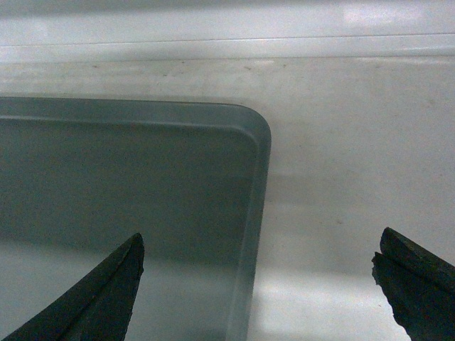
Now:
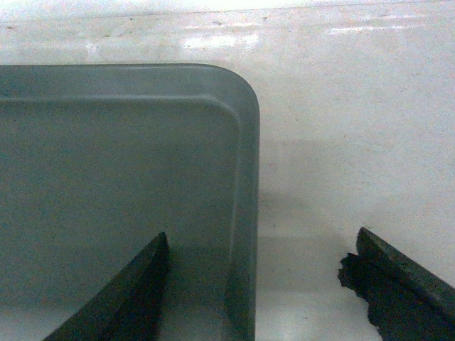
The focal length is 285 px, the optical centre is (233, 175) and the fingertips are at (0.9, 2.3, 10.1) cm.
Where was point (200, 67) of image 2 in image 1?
[232, 107]
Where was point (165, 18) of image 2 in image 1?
[208, 62]
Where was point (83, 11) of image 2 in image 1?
[148, 56]
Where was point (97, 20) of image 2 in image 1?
[158, 62]
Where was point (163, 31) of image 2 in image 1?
[206, 73]
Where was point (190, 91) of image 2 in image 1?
[224, 122]
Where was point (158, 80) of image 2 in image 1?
[202, 114]
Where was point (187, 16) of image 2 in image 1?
[224, 62]
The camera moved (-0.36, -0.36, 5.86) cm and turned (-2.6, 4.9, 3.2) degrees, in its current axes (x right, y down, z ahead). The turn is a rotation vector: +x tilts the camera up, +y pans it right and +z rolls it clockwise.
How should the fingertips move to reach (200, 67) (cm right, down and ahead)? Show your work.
Match in image 1: (232, 107)
Lens distortion: small
Corrected for the turn = (232, 107) rotated by (2.6, -4.9, -3.2) degrees = (203, 94)
Parallax in y = 94 − 67 = 27 px
Pixels from centre = 94 − 175 = -81 px
Depth = (focal length × move down − pixels from centre × move ahead) / parallax = (285 × (-0.36) − (-81) × 5.86) / 27 = (-102.6 − (-474.66)) / 27 = 372.06 / 27 = 13.8 cm
Right of the camera = (x − centre x) × depth / focal length = (200 − 233) × 13.8 / 285 = -1.6 cm
Down from the camera = (y − centre y) × depth / focal length = (67 − 175) × 13.8 / 285 = -5.2 cm
Offset = (right, down, depth) − fingertips = (-1.6, -5.2, 13.8) − (0.9, 2.3, 10.1) = (-2.5, -7.5, 3.7) cm
If I closed now, would that point be between the fingertips? no
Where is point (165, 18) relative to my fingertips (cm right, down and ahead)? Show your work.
Match in image 1: (208, 62)
Lens distortion: small
Corrected for the turn = (208, 62) rotated by (2.6, -4.9, -3.2) degrees = (176, 48)
Parallax in y = 48 − 18 = 30 px
Pixels from centre = 48 − 175 = -127 px
Depth = (focal length × move down − pixels from centre × move ahead) / parallax = (285 × (-0.36) − (-127) × 5.86) / 30 = (-102.6 − (-744.22)) / 30 = 641.62 / 30 = 21.4 cm
Right of the camera = (x − centre x) × depth / focal length = (165 − 233) × 21.4 / 285 = -5.1 cm
Down from the camera = (y − centre y) × depth / focal length = (18 − 175) × 21.4 / 285 = -11.8 cm
Offset = (right, down, depth) − fingertips = (-5.1, -11.8, 21.4) − (0.9, 2.3, 10.1) = (-6.0, -14.1, 11.3) cm
If I closed now, would that point be between the fingertips? no
